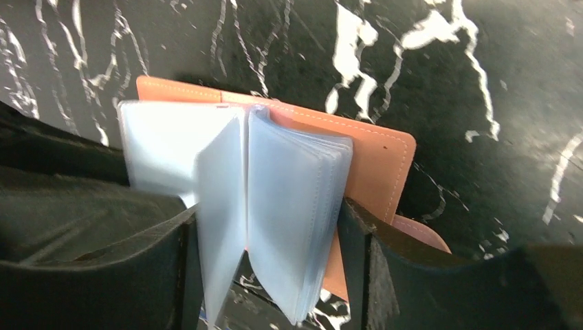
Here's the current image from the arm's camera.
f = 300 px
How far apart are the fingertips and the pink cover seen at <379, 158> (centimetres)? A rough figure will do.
Around 6 cm.
